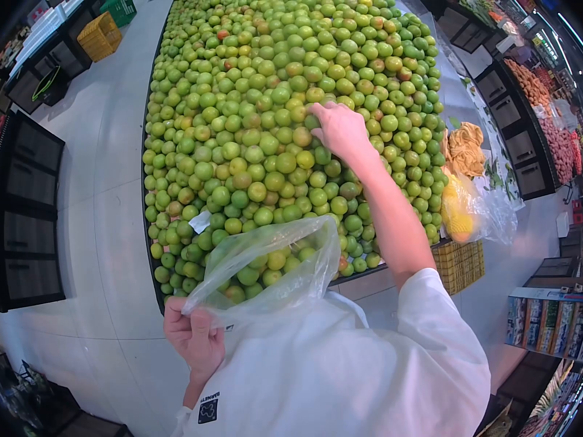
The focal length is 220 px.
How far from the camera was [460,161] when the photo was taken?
53.1 centimetres

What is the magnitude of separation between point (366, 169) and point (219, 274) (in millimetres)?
254

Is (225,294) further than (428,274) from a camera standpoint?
Yes

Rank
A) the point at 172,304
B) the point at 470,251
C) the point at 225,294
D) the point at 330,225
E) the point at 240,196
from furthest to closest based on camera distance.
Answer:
the point at 470,251
the point at 240,196
the point at 225,294
the point at 330,225
the point at 172,304

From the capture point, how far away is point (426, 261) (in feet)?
1.021

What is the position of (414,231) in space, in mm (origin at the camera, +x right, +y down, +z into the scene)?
(193, 19, 313)

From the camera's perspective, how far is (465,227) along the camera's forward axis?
485 mm

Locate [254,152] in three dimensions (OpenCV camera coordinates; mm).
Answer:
(-74, -132, 427)

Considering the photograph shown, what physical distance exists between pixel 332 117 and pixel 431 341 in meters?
0.346

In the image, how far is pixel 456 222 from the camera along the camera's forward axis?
0.503 meters

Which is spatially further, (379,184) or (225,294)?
(225,294)

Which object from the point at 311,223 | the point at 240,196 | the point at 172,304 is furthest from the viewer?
the point at 240,196

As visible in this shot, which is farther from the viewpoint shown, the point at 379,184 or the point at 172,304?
the point at 379,184

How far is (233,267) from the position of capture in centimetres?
24.6

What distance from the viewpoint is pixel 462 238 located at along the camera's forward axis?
1.636 ft

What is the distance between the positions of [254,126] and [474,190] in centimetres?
55.8

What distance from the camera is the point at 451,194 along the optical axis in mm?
528

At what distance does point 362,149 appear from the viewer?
323 millimetres

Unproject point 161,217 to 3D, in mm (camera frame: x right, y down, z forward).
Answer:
(-309, -4, 469)

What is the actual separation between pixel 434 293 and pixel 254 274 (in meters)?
0.294

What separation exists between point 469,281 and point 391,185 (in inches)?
47.04

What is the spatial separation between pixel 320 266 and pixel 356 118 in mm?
246

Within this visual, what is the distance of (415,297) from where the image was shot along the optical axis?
267 mm
